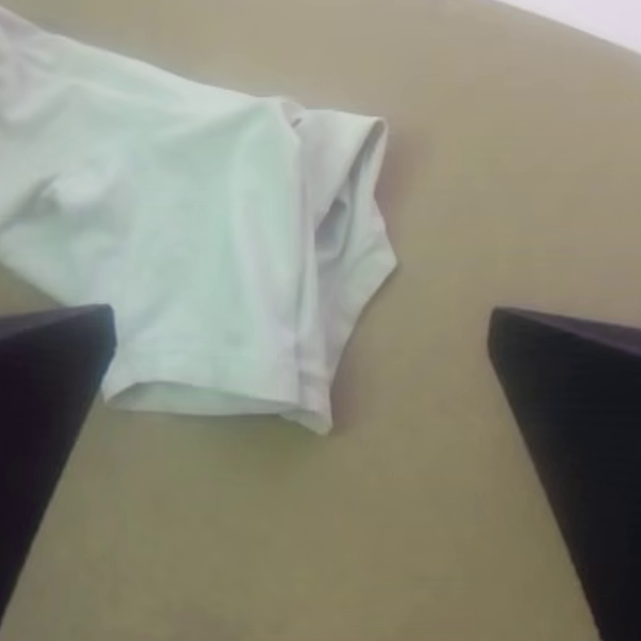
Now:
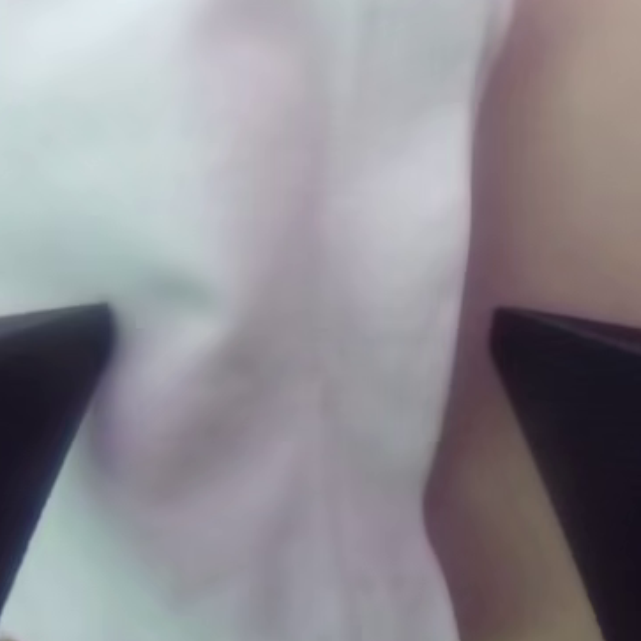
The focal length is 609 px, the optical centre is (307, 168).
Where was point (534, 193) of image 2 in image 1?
[513, 239]
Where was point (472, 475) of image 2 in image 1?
[479, 327]
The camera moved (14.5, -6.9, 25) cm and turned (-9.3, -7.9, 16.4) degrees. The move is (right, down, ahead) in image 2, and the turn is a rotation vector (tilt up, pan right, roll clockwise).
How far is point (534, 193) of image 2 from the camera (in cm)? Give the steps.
Same point in image 1: (513, 239)
Lens distortion: too large to triangulate
Depth by eye: about 12.7 cm
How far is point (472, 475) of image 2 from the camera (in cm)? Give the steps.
Same point in image 1: (479, 327)
Lens distortion: too large to triangulate
Depth by eye: about 12.1 cm
